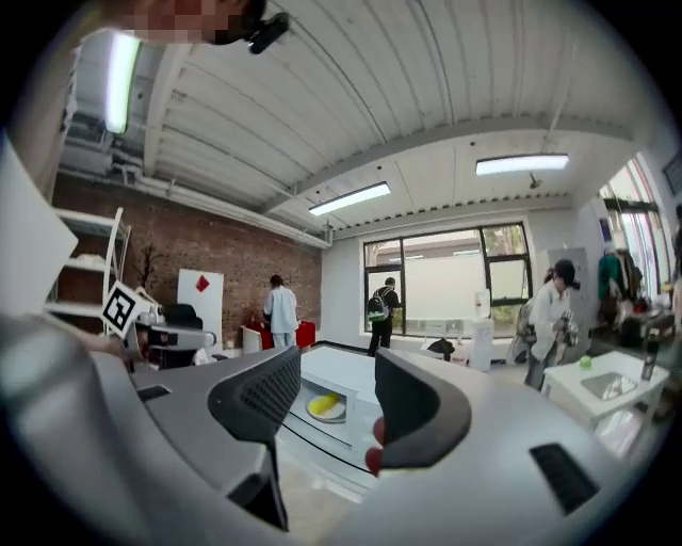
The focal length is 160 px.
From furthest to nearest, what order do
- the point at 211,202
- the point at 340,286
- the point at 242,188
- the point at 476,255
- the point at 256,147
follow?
the point at 340,286 > the point at 476,255 > the point at 242,188 > the point at 211,202 > the point at 256,147

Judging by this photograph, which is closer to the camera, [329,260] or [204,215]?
[204,215]

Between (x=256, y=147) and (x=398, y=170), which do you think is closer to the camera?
(x=256, y=147)

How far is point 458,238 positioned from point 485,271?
865mm

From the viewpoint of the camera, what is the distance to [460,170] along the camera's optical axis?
1675 millimetres

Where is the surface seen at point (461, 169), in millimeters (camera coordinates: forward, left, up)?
(1653, -1657, 1398)

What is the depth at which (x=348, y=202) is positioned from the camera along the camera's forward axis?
2097mm

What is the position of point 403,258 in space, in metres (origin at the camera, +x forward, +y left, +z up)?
(3.514, -1.440, 0.297)

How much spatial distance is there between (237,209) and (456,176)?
10.875 ft

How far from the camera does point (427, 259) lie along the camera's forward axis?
3232mm

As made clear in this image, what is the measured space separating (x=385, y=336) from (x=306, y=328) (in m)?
1.436

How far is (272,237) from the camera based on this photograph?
125.01 inches

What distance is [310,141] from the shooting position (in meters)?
1.468

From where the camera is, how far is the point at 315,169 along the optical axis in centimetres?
192.8

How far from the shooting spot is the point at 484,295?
2.041 meters

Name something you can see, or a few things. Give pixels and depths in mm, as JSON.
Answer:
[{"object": "microwave", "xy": [346, 389], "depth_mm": 426}]

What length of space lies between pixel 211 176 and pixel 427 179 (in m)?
3.201

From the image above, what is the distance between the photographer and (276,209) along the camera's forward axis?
2.591 meters
